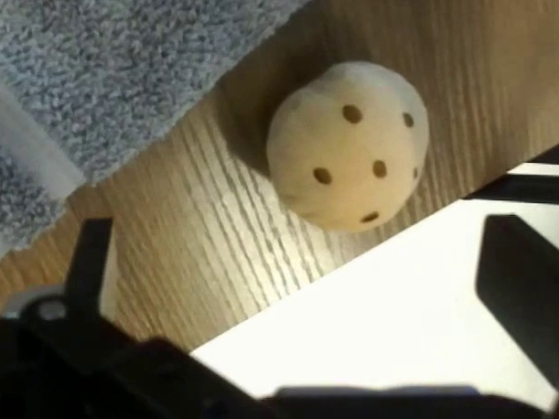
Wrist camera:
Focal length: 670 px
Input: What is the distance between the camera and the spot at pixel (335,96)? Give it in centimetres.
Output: 19.4 centimetres
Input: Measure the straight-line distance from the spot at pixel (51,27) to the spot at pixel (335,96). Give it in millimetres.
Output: 82 millimetres
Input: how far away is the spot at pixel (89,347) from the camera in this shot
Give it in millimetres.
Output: 102 millimetres
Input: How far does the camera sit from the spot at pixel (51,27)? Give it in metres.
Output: 0.153 metres
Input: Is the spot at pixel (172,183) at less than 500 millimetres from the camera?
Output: Yes
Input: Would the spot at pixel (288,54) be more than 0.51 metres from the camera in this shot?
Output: No
